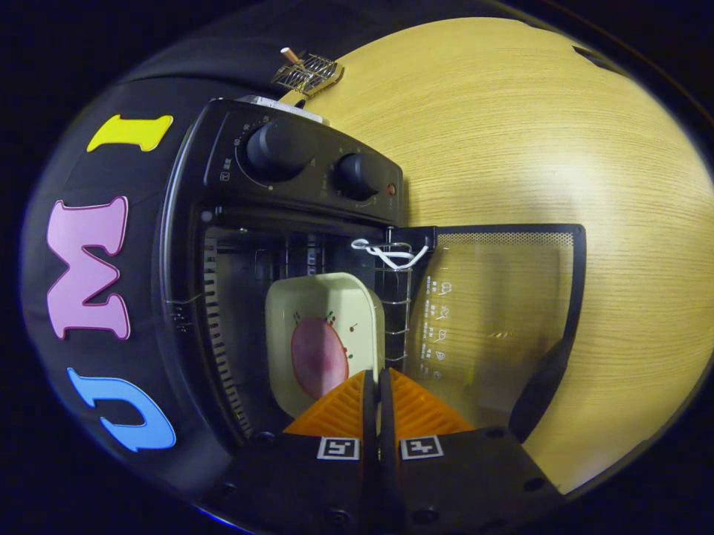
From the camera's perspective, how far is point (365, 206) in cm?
15.5

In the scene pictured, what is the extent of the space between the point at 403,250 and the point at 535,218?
0.362 ft

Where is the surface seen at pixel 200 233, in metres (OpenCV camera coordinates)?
(-0.069, -0.018, 0.090)

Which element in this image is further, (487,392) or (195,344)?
(487,392)

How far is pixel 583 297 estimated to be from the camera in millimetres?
118

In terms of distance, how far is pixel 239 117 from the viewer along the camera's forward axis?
0.288 feet

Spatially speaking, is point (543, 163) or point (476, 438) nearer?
point (476, 438)

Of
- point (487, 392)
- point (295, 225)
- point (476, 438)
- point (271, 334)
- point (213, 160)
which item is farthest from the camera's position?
point (271, 334)

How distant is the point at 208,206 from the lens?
0.295ft

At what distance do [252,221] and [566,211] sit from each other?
0.210 metres

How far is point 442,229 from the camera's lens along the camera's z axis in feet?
0.623

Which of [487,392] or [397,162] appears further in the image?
[397,162]

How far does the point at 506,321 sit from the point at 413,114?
0.833 feet

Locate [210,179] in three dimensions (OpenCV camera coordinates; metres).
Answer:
(-0.064, -0.044, 0.085)

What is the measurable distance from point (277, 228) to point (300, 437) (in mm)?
108

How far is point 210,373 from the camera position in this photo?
9.6cm

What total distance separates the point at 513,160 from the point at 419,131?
0.104 meters

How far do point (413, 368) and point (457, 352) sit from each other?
49 millimetres

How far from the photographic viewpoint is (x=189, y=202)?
3.20 inches

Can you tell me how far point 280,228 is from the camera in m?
0.119

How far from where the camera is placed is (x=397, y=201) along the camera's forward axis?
182 mm

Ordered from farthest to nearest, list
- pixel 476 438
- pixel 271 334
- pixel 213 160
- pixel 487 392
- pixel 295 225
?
pixel 271 334 → pixel 487 392 → pixel 295 225 → pixel 213 160 → pixel 476 438

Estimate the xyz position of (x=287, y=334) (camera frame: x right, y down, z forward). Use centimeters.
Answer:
(-6.4, 6.9, 20.7)
